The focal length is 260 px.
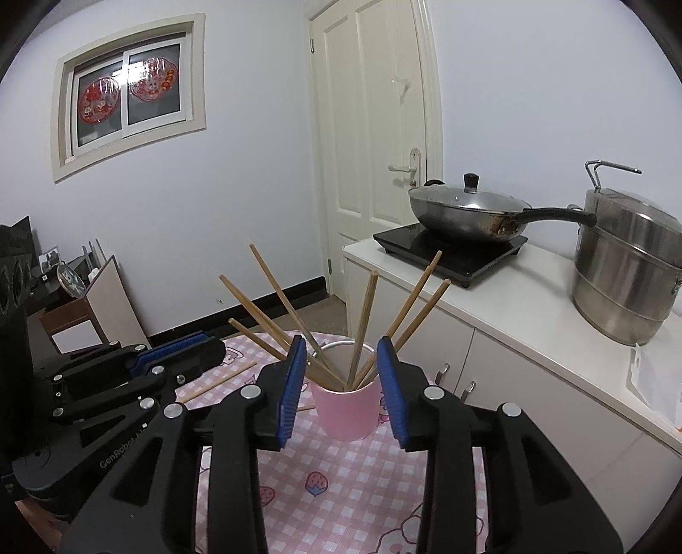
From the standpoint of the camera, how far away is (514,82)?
0.496 metres

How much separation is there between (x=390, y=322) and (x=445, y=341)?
160 mm

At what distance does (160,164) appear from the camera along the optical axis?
1.141 metres

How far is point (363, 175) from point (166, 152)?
112.6cm

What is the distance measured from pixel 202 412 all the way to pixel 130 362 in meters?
0.086

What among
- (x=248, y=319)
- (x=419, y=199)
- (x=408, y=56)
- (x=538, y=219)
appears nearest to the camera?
(x=538, y=219)

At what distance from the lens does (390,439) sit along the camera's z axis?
0.938 ft

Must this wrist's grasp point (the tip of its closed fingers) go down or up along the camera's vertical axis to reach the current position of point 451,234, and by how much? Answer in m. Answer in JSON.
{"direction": "up", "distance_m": 0.133}

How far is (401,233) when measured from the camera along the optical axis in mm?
643

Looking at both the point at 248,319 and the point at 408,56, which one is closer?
the point at 408,56

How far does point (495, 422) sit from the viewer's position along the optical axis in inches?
2.43

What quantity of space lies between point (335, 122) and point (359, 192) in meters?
0.446

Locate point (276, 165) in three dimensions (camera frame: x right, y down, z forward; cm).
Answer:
(-39.7, -70.8, 151.5)

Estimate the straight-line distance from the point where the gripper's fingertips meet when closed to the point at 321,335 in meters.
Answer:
0.369

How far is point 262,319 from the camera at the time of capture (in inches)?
9.68

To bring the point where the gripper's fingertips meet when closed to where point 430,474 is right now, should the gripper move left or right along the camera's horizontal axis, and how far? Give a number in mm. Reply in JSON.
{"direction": "right", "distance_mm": 21}

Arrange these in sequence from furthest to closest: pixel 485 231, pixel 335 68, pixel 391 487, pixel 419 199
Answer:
1. pixel 335 68
2. pixel 419 199
3. pixel 485 231
4. pixel 391 487

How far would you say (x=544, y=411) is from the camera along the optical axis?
289 millimetres

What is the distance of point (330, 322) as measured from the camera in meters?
1.693

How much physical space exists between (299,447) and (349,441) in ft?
0.212

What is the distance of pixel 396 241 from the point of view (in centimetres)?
59.3

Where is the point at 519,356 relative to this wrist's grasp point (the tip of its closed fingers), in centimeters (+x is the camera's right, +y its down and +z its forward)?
(27.7, 8.4, 19.8)

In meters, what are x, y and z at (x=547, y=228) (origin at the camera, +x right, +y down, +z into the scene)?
(0.628, -0.151, 0.605)

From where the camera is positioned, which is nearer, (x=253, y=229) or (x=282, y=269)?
(x=253, y=229)

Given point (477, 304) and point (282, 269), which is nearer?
point (477, 304)

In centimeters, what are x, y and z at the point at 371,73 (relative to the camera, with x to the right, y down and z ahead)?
(14.7, -95.6, 95.4)

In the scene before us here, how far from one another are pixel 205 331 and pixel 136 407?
5.889ft
